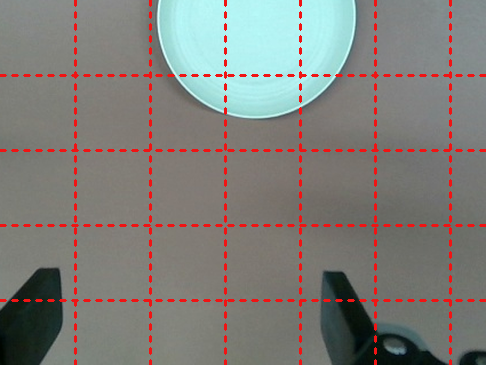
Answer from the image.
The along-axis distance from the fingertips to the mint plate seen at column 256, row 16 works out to 37.2 cm.
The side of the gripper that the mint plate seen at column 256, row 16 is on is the right.
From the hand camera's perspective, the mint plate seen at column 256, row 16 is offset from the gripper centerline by 13.8 cm up.
